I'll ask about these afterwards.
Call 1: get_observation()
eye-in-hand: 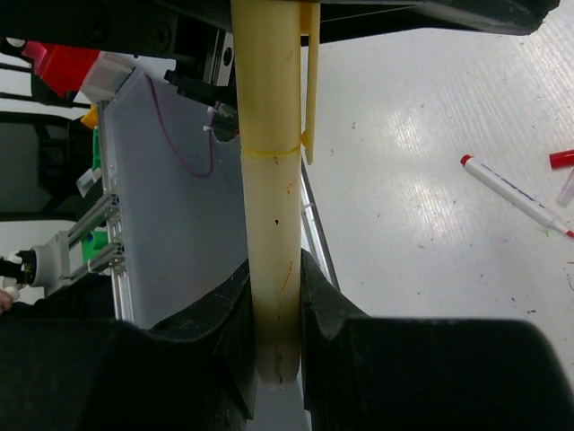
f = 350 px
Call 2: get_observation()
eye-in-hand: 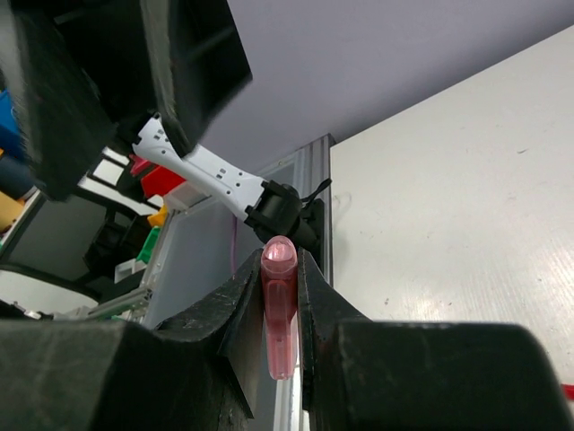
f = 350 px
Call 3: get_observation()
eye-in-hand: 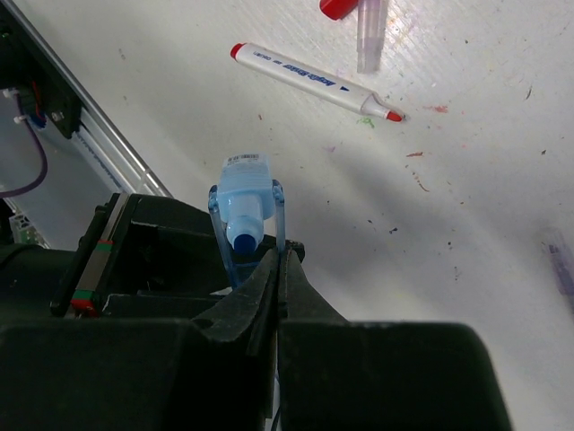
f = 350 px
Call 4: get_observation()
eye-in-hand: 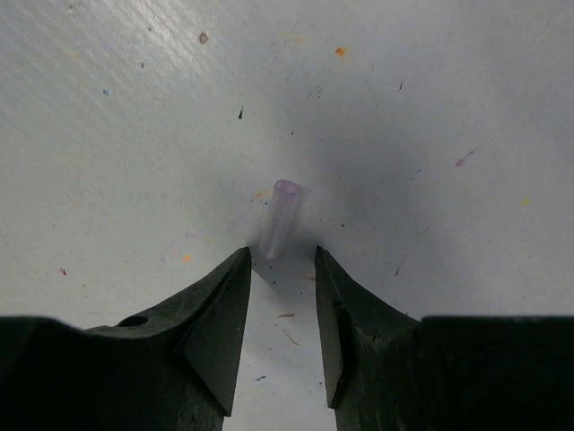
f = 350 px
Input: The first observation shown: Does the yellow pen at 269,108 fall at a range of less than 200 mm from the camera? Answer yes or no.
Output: yes
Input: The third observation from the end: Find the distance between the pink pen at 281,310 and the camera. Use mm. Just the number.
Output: 130
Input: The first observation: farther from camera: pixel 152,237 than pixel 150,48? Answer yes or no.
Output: yes
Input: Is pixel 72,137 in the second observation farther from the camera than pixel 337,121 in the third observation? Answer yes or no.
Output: no
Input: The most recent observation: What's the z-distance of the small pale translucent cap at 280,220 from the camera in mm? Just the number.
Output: 143
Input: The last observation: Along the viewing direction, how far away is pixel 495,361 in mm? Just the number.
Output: 31
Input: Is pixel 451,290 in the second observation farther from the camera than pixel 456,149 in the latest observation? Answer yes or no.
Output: yes
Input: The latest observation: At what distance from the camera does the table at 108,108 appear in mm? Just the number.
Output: 122
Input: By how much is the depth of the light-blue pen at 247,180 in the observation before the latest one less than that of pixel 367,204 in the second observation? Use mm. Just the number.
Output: 483
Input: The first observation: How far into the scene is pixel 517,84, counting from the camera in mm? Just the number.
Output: 318
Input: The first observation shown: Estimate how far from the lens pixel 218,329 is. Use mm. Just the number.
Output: 68
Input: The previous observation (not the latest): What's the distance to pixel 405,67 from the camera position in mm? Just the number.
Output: 170
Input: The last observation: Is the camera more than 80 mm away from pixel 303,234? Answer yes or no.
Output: yes
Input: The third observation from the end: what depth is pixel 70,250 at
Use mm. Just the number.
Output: 1328
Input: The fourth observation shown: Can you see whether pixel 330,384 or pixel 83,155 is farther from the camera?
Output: pixel 83,155
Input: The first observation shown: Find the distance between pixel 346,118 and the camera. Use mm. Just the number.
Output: 434
